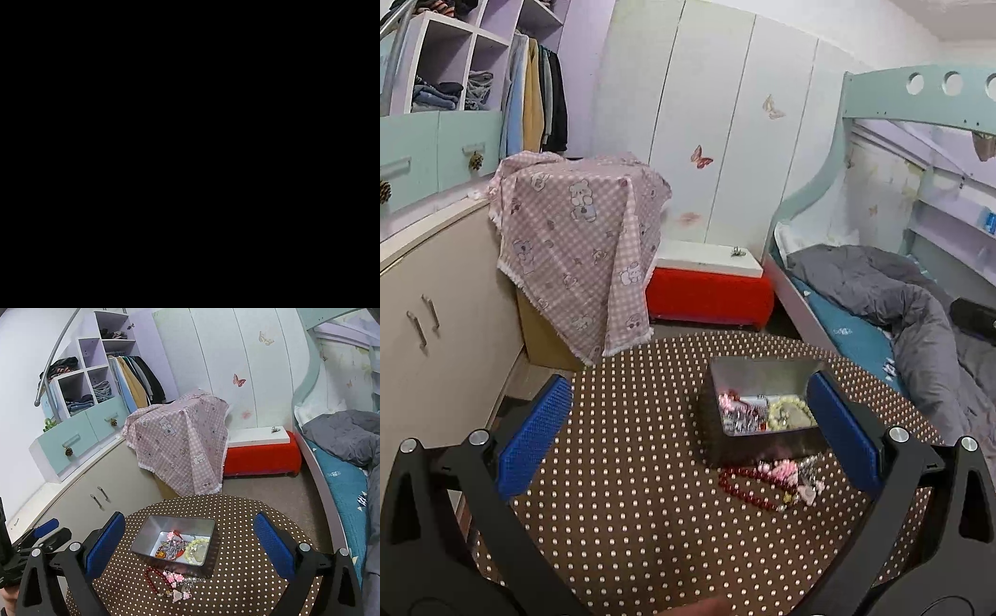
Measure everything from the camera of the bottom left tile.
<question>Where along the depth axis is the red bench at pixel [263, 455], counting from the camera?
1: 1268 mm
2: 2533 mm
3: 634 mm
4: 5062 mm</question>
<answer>1</answer>
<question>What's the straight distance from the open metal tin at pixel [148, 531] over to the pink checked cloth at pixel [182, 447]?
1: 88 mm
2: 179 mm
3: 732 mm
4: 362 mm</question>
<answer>3</answer>
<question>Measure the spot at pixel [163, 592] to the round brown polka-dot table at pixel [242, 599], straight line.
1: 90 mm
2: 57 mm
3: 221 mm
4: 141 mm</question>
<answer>4</answer>
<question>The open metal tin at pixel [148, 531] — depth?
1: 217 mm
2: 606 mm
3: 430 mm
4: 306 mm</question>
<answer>4</answer>
